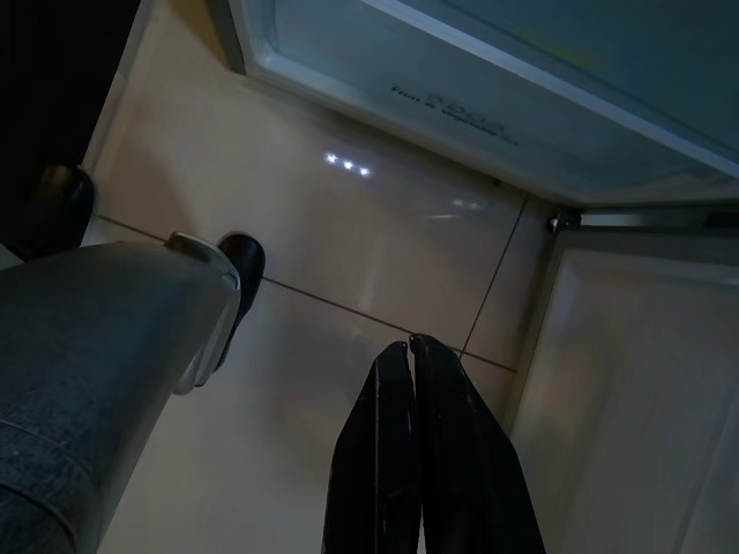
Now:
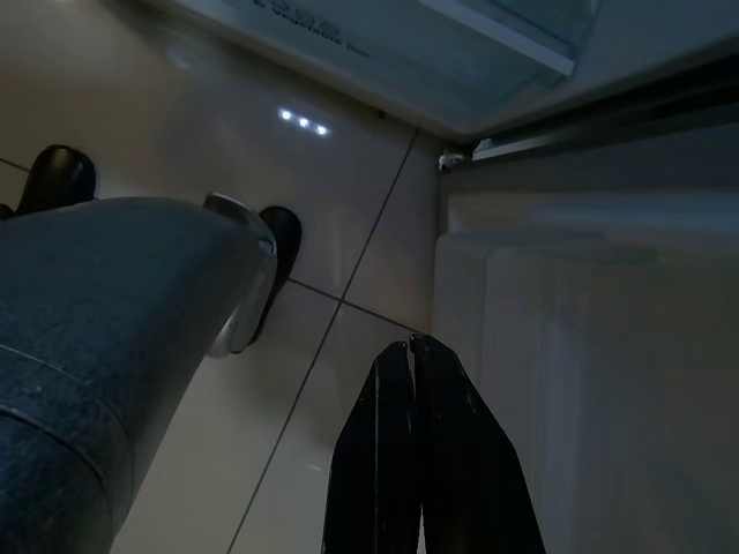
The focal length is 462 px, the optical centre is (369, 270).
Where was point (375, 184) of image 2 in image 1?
[491, 243]
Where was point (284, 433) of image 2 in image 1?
hidden
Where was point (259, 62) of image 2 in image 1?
[392, 141]
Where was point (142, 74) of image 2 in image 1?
[290, 155]
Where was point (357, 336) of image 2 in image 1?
[475, 381]
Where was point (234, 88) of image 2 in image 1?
[371, 164]
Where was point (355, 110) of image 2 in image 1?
[473, 179]
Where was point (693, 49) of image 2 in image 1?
out of view
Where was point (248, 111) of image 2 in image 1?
[382, 184]
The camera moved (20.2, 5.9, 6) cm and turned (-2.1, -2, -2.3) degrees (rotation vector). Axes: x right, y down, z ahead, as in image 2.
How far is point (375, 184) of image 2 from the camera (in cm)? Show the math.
In image 1: (491, 243)
Lens distortion: small
Without the rotation = (491, 243) rotated by (2.1, 2, 2.3) degrees = (510, 231)
Disparity in x = 510 - 375 = 135 px
Pixels from centre = 510 - 369 = 141 px
Depth = (focal length · move right - pixels from centre · move ahead) / disparity = (462 · 20.2 - 141 · 6) / 135 = (9332.4 - 846) / 135 = 8486.4 / 135 = 62.9 cm
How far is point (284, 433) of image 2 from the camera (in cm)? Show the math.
In image 1: hidden, so can't triangulate
Depth ≈ 65.9 cm
